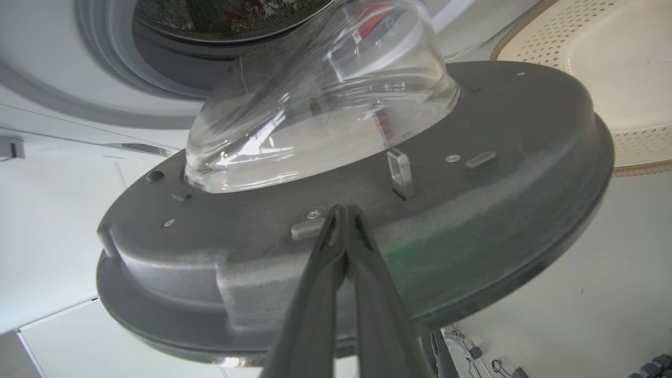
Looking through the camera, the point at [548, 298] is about 0.531 metres away.
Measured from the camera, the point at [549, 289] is 0.523 metres away.
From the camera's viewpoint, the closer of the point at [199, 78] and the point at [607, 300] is the point at [199, 78].
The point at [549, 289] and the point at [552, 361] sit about 0.168 metres from each other.
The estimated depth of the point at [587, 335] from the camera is 0.459 metres.
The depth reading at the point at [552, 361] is 0.535 metres.
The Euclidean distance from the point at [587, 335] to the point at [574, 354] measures 0.060 metres.
